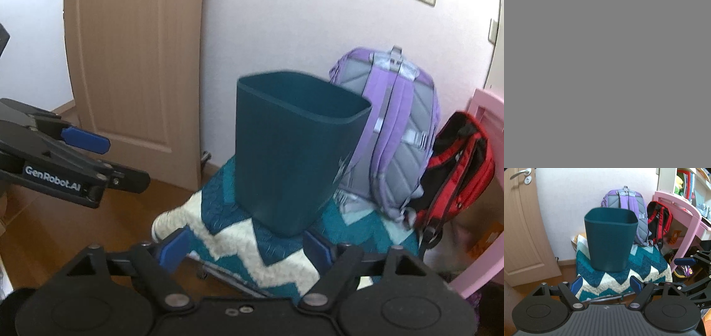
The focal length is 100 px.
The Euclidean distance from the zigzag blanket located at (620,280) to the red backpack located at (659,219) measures 54.4 cm.
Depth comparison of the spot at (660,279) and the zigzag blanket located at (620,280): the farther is the spot at (660,279).
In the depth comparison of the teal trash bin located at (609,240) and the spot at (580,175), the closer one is the teal trash bin located at (609,240).
